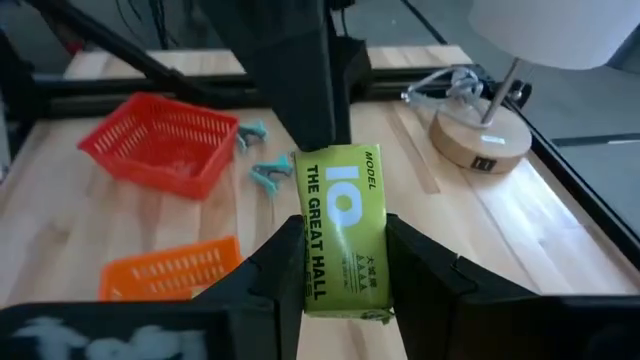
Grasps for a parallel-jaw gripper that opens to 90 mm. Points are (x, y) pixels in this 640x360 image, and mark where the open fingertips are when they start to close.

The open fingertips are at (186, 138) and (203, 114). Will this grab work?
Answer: Yes

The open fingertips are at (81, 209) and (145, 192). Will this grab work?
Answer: No

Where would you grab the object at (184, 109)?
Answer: [[197, 167], [233, 184]]

